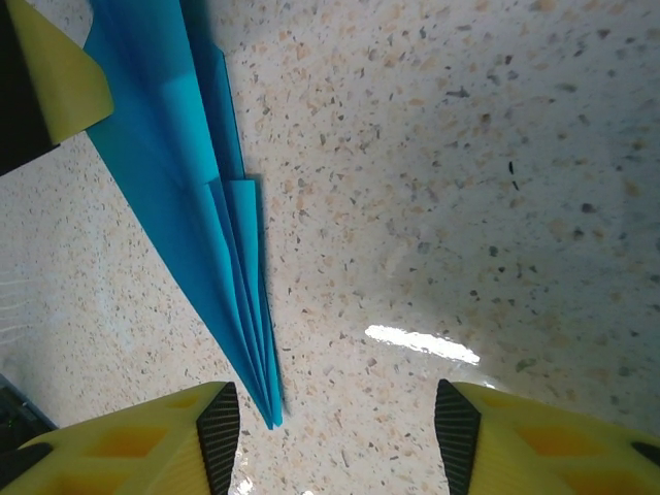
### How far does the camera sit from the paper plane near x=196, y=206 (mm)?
156 mm

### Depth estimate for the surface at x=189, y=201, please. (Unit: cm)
15.8 cm

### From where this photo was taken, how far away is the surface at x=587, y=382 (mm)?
87 mm

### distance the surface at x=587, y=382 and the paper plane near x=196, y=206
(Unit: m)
0.136 m

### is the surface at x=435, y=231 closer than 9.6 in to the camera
Yep

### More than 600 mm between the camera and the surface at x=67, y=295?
Nope

